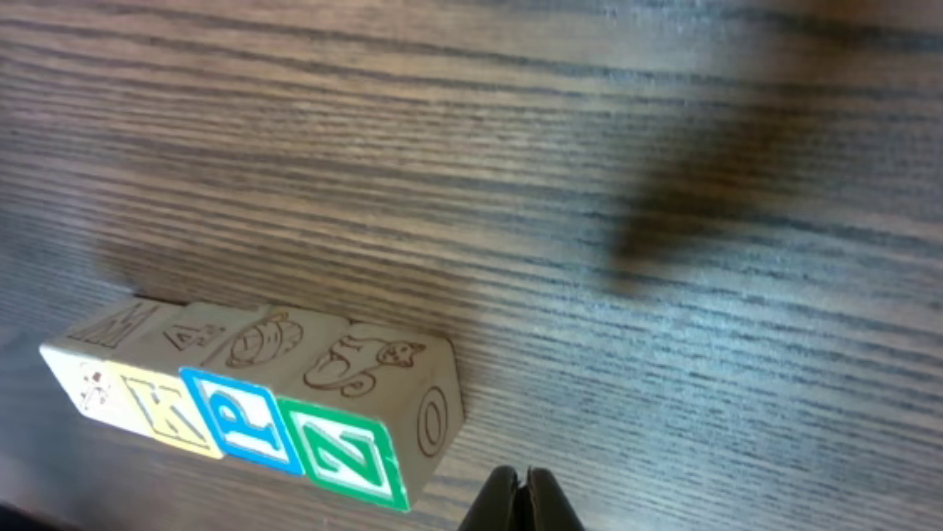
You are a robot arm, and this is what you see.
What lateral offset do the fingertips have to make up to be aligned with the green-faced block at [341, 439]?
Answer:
The left-right offset of the green-faced block at [341, 439] with respect to the end effector is 40 millimeters left.
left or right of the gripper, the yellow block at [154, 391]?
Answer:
Relative to my fingers, the yellow block at [154, 391] is on my left.
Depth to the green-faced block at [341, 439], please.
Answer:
The green-faced block at [341, 439] appears at a camera distance of 121 millimeters.
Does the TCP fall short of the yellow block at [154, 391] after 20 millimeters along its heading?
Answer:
yes
